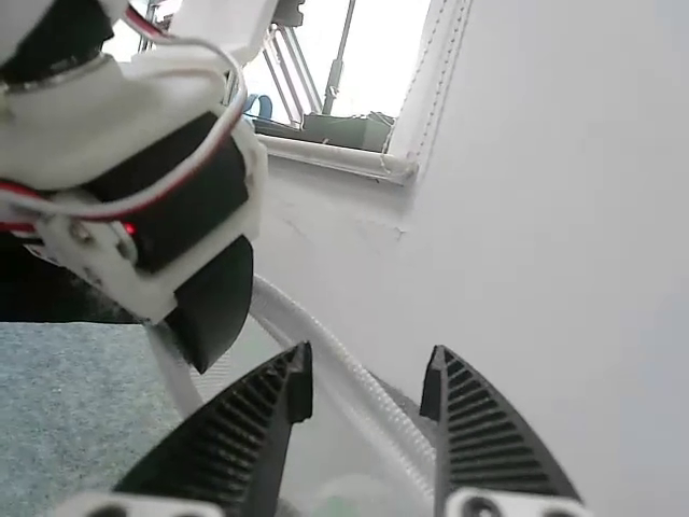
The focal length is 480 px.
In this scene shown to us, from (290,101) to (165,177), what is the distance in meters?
0.93

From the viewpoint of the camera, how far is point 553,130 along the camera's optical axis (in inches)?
17.47

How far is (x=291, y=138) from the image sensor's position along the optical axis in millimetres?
747

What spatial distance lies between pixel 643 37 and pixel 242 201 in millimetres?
419

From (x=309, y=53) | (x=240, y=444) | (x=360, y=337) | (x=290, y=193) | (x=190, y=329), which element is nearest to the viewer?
(x=240, y=444)

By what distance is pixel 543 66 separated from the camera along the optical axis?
1.502ft

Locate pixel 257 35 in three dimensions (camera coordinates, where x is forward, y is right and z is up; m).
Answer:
(0.119, -0.024, 0.055)

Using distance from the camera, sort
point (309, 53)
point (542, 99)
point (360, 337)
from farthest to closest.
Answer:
point (309, 53)
point (360, 337)
point (542, 99)

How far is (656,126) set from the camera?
15.12 inches

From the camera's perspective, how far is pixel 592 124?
42.0 cm

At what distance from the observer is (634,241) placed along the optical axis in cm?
38.7

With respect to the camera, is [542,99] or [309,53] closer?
[542,99]

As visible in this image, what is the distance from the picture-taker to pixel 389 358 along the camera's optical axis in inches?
21.90

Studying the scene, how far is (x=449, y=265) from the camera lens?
51.2cm

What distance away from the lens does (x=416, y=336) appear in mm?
533

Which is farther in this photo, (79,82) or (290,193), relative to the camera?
(290,193)

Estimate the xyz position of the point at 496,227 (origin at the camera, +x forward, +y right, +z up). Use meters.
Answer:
(0.476, 0.139, 0.031)

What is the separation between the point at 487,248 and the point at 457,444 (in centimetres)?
41.0

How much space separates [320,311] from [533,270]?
0.30m

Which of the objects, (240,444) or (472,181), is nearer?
(240,444)

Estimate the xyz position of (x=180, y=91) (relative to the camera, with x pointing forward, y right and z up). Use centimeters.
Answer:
(10.1, -3.6, 3.5)

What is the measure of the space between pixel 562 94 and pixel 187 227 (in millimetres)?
427
